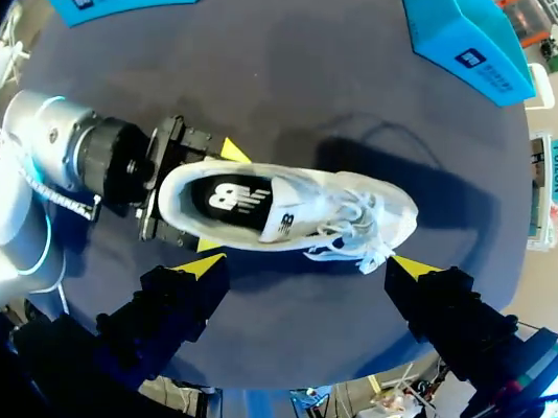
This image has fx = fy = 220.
Query: Judging by the image, how wide do you think the shoe at (348,216) is (cm)?
Result: approx. 6.6 cm
Query: which of the tongue and the black insole does the camera see from farther away
Result: the black insole
